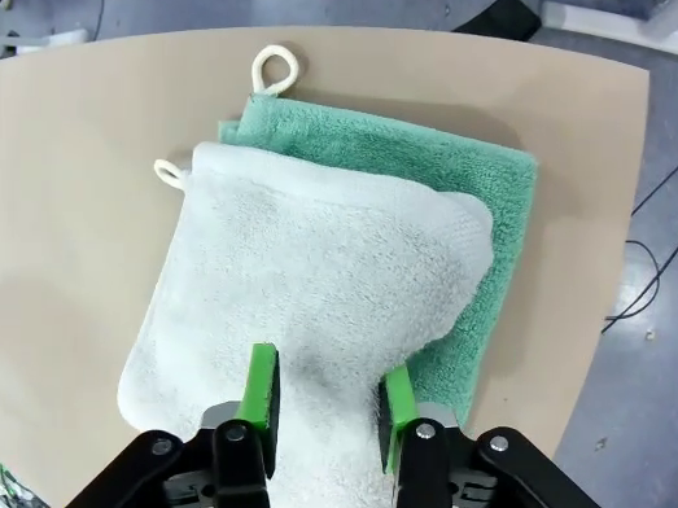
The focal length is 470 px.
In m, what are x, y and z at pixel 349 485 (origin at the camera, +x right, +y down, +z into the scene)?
(0.005, 0.086, 0.160)

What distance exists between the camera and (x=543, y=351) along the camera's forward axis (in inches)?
9.02

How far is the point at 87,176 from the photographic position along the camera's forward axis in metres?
0.322

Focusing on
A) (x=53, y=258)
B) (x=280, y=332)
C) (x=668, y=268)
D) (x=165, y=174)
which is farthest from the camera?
(x=668, y=268)

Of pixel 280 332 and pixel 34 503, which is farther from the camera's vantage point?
pixel 34 503

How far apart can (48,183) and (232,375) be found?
0.275 m

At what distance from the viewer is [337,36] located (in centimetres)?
23.1

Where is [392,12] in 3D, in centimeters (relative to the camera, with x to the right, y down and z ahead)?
(13.4, -58.0, 102.7)

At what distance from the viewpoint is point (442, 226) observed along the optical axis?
160mm

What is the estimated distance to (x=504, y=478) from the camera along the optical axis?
88 mm

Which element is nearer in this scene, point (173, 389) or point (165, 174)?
point (173, 389)

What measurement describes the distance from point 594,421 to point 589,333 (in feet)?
3.641

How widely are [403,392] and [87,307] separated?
323 millimetres

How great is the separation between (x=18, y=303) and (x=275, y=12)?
1.017 metres

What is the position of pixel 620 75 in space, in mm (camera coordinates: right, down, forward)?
(135, -84, 185)

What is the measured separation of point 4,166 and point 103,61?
17.8 cm

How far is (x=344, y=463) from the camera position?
0.161 metres

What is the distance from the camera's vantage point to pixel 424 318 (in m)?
0.159

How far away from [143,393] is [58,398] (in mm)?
287

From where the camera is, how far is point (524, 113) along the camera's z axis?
206mm

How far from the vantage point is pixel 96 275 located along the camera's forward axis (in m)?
0.343

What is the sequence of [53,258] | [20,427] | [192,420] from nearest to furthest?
[192,420], [53,258], [20,427]

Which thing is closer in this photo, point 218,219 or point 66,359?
point 218,219
